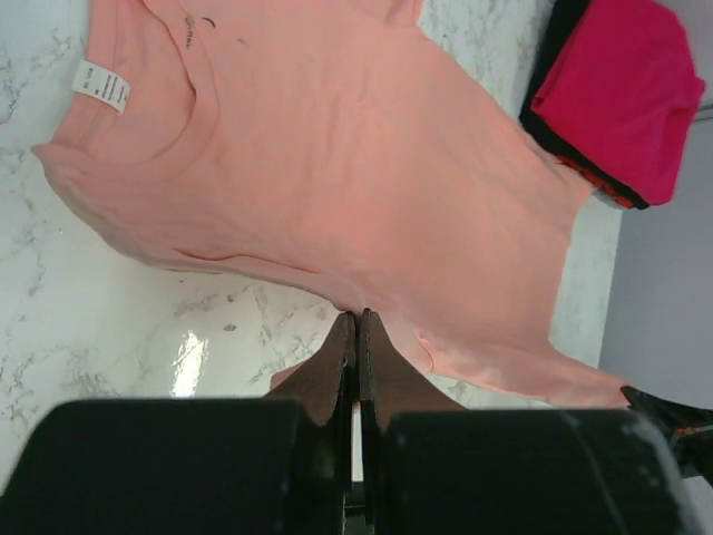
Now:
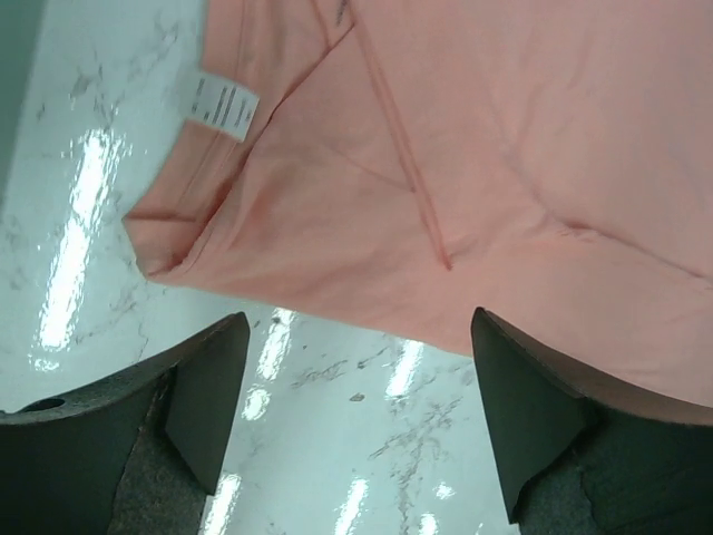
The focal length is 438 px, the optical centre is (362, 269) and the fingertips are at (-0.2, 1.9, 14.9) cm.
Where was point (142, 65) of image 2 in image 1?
[42, 62]
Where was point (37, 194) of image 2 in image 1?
out of view
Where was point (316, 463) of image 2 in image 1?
[200, 387]
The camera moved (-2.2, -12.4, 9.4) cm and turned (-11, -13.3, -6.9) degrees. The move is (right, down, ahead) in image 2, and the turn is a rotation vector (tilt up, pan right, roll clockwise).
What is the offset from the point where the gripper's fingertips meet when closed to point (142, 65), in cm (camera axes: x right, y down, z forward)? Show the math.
Same point in image 1: (42, 62)
Lens distortion: small
With the camera's turn undone = (42, 62) rotated by (11, 13.3, 6.9) degrees = (181, -49)
Parallax in y = -49 - 65 = -114 px
Pixels from centre = -49 - 269 = -318 px
Depth = (focal length * move down - pixels from centre * move ahead) / parallax = (438 * (-12.4) - (-318) * 9.4) / (-114) = (-5431.2 - (-2989.2)) / (-114) = -2442 / (-114) = 21.4 cm
Right of the camera ~ -10.9 cm
Down from the camera ~ -10.1 cm
From the fingertips = (right, down, depth) - fingertips = (-10.9, -10.1, 21.4) - (-0.2, 1.9, 14.9) = (-10.7, -12.0, 6.5) cm
Would the fingertips close on that exact spot? no
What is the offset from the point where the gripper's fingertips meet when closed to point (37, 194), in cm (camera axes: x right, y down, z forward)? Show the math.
Same point in image 1: out of view, so can't triangulate
Depth ~ 20.7 cm
Right of the camera ~ -15.6 cm
Down from the camera ~ -3.6 cm
From the fingertips = (right, down, depth) - fingertips = (-15.6, -3.6, 20.7) - (-0.2, 1.9, 14.9) = (-15.4, -5.5, 5.8) cm
Would the fingertips close on that exact spot? no
